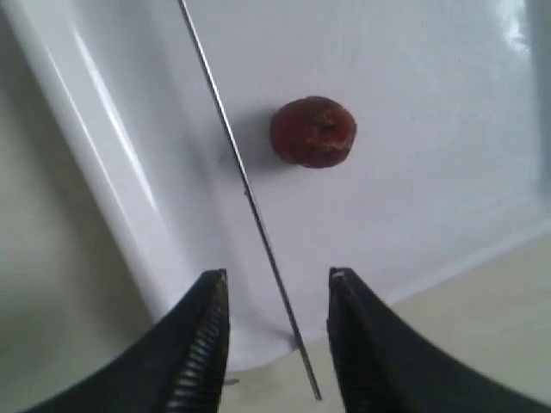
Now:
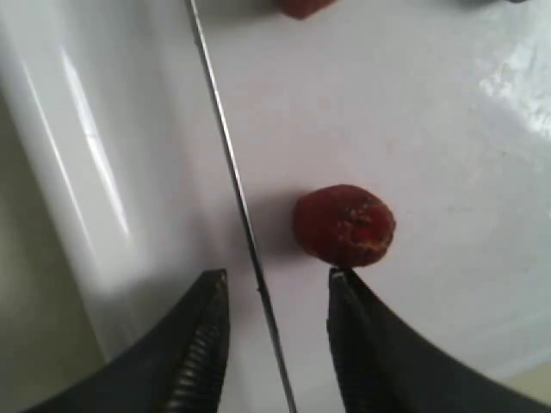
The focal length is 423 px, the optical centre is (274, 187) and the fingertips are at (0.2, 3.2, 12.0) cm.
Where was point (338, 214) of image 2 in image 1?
[305, 120]
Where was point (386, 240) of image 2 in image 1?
[349, 139]
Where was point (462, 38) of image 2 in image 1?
out of view
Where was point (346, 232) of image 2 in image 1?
[313, 135]
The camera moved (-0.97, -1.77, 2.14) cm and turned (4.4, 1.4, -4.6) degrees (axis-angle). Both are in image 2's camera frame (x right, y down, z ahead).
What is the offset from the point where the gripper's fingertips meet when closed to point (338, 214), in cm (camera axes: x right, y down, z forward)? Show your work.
Same point in image 1: (305, 120)
Lens distortion: small
With the camera's turn undone = (305, 120) rotated by (-4.4, -1.4, 4.6) degrees = (298, 155)
Shift in y = 155 - 214 = -59 px
Pixels from centre = 155 - 187 = -32 px
Depth = (focal length * move down - pixels from centre * move ahead) / shift = (423 * (-1.77) - (-32) * 2.14) / (-59) = (-748.71 - (-68.48)) / (-59) = -680.23 / (-59) = 11.5 cm
Right of the camera = (x - centre x) * depth / focal length = (338 - 274) * 11.5 / 423 = 1.7 cm
Down from the camera = (y - centre y) * depth / focal length = (214 - 187) * 11.5 / 423 = 0.7 cm
From the fingertips = (right, down, depth) - fingertips = (1.7, 0.7, 11.5) - (0.2, 3.2, 12.0) = (1.5, -2.5, -0.5) cm
Would the fingertips close on that exact spot? no
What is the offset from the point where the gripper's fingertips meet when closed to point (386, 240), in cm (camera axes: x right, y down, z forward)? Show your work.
Same point in image 1: (349, 139)
Lens distortion: small
With the camera's turn undone = (349, 139) rotated by (-4.4, -1.4, 4.6) degrees = (340, 177)
Shift in y = 177 - 240 = -63 px
Pixels from centre = 177 - 187 = -10 px
Depth = (focal length * move down - pixels from centre * move ahead) / shift = (423 * (-1.77) - (-10) * 2.14) / (-63) = (-748.71 - (-21.4)) / (-63) = -727.31 / (-63) = 11.5 cm
Right of the camera = (x - centre x) * depth / focal length = (386 - 274) * 11.5 / 423 = 3.0 cm
Down from the camera = (y - centre y) * depth / focal length = (240 - 187) * 11.5 / 423 = 1.4 cm
From the fingertips = (right, down, depth) - fingertips = (3.0, 1.4, 11.5) - (0.2, 3.2, 12.0) = (2.8, -1.8, -0.5) cm
Would the fingertips close on that exact spot? maybe
